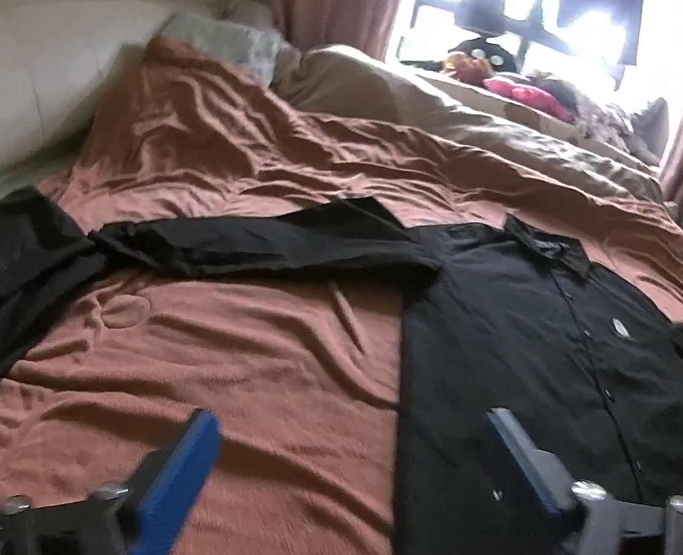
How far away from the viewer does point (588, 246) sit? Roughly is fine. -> About 71 cm.
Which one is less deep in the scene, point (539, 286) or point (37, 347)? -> Point (37, 347).
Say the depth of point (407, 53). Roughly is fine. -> About 186 cm.
